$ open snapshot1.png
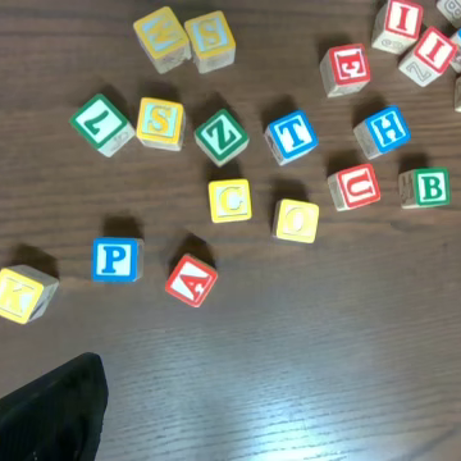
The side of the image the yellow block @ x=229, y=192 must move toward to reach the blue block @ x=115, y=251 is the left.
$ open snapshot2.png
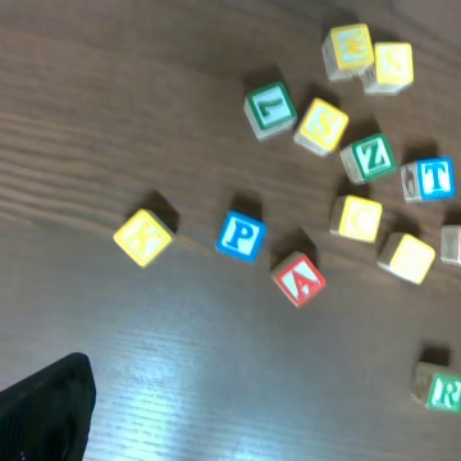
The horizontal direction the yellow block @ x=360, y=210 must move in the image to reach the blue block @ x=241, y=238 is left.
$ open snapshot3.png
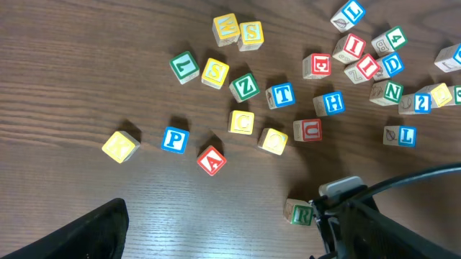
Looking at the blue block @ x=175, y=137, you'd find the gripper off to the right in this shot.
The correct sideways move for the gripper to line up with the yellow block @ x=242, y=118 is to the right.
